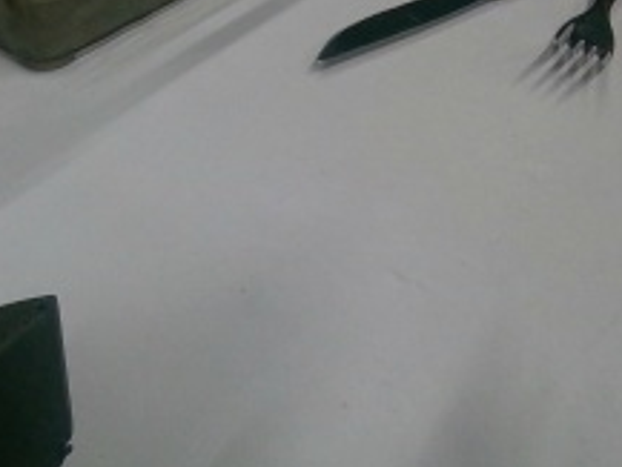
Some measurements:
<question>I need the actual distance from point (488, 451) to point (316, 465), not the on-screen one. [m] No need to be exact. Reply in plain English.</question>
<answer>Point (488, 451) and point (316, 465) sit about 0.04 m from each other.</answer>
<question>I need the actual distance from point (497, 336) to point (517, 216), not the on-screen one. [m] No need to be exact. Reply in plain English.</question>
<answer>Point (497, 336) and point (517, 216) sit about 0.05 m from each other.</answer>
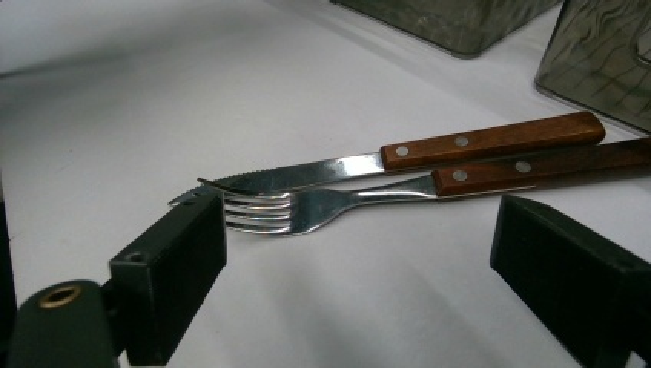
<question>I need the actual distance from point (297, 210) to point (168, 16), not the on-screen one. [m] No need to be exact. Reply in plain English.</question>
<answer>Point (297, 210) and point (168, 16) sit about 0.28 m from each other.</answer>
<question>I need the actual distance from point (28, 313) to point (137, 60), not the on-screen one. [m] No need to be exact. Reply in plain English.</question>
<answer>Point (28, 313) and point (137, 60) sit about 0.27 m from each other.</answer>
